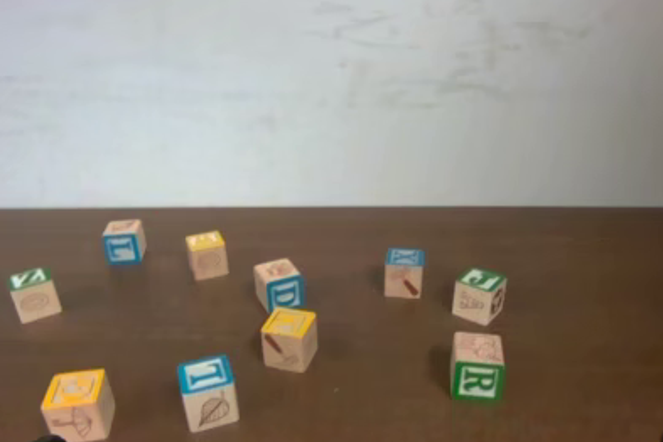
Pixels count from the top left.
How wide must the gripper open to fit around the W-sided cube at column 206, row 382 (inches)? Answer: 1 in
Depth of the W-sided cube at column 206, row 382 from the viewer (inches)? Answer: 13 in
